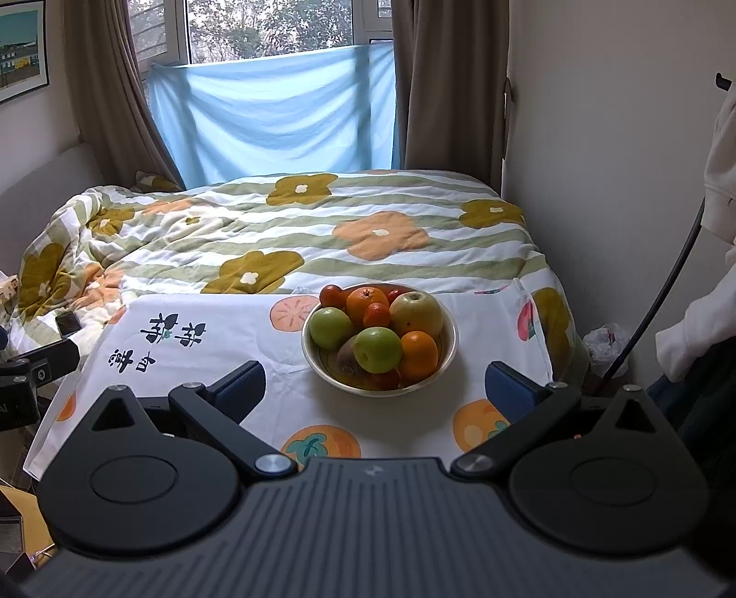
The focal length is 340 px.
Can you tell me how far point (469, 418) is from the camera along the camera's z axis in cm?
36.4

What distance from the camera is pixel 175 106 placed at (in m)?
1.419

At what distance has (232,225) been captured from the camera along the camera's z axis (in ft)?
3.767

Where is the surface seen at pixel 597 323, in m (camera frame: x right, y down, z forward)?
(0.690, 0.125, 0.882)

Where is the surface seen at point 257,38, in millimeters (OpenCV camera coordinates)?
(-555, -1190, 1294)

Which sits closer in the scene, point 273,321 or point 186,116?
point 273,321

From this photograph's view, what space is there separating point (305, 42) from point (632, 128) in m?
1.437

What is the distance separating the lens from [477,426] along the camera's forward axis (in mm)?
354

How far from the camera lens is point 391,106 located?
60.96 inches

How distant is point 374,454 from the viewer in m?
0.335

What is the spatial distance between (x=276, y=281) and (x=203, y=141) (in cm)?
120.3

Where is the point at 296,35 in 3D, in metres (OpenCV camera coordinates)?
(-0.362, -1.191, 1.311)

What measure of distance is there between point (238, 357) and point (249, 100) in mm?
1497

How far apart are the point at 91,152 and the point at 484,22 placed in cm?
204.9

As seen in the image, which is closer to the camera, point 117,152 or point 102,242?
point 102,242

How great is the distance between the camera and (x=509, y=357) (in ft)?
1.411

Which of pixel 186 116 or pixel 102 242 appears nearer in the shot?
pixel 102 242

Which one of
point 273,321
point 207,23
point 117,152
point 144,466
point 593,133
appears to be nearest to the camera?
point 144,466

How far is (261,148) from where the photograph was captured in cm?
161.5

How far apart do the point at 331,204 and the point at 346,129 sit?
61.8 cm

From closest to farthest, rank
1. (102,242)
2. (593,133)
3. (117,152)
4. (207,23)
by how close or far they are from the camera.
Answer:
(593,133), (102,242), (207,23), (117,152)

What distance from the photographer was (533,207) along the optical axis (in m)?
1.246

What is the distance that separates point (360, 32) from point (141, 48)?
3.847 feet
